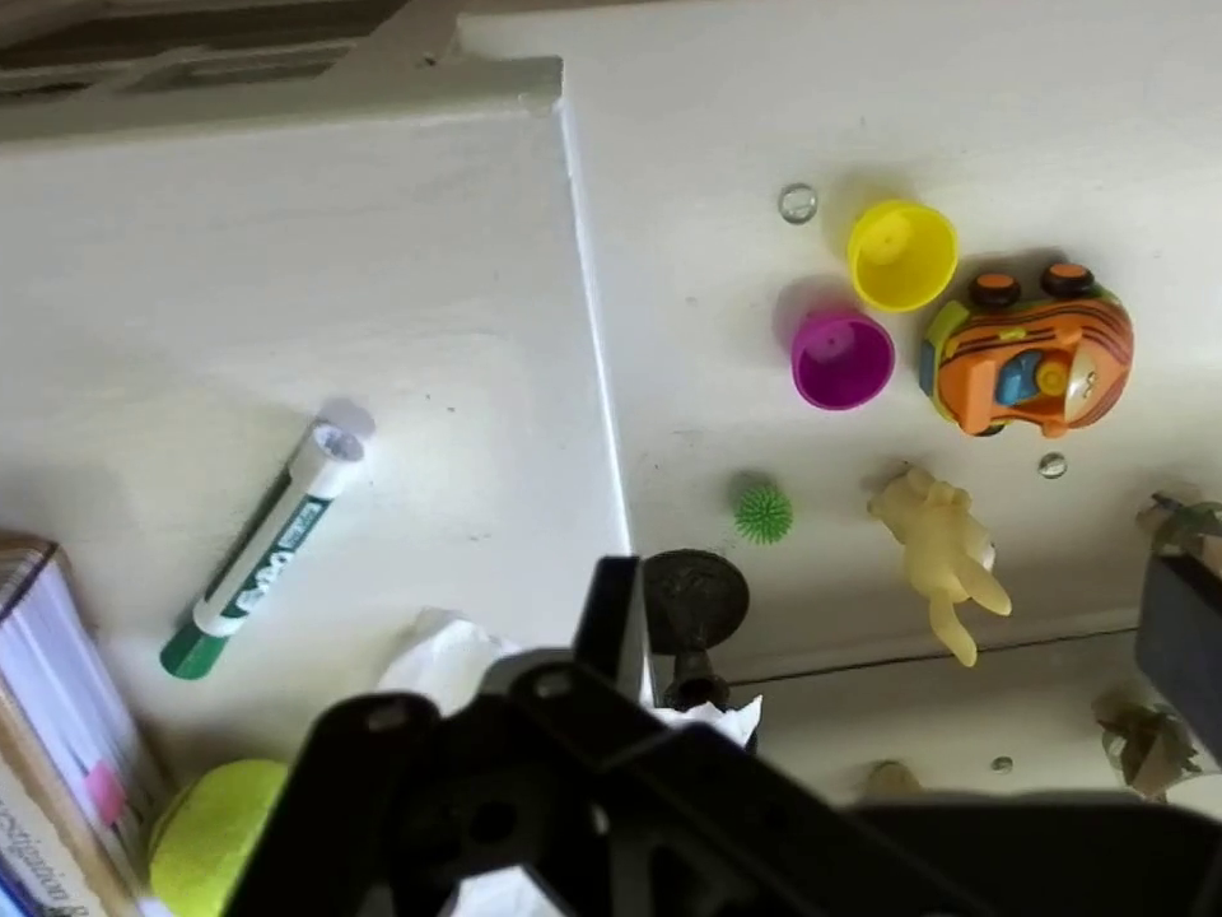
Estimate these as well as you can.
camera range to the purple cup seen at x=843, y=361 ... 55 centimeters
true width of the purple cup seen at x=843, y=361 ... 6 centimeters
